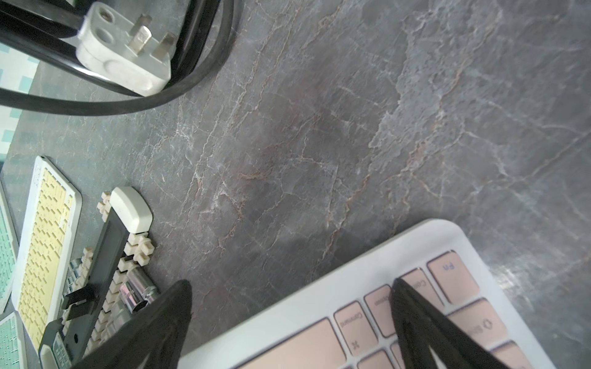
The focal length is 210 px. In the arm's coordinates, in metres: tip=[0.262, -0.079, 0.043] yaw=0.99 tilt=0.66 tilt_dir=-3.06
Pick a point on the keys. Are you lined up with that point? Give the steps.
Keys: at (287, 344)
Where the gripper would land if lowered straight down: (318, 268)
Error right in the picture ≈ -0.005 m
Error up in the picture ≈ -0.025 m
Picture right, in the arm's axes = (cos(yaw), sin(yaw)) = (cos(0.99), sin(0.99)) = (0.549, 0.836)
Picture up, in the arm's axes = (-sin(yaw), cos(yaw)) = (-0.836, 0.549)
Move = error right × picture right + error up × picture up = -0.005 × (0.549, 0.836) + (-0.025) × (-0.836, 0.549) = (0.018, -0.018) m
Target = tip + move = (0.262, -0.079) + (0.018, -0.018) = (0.280, -0.097) m
Length of the move = √(0.018² + (-0.018)²) = 0.025 m
Lined up (within 0.02 m)? 0.025 ≥ 0.02, so no
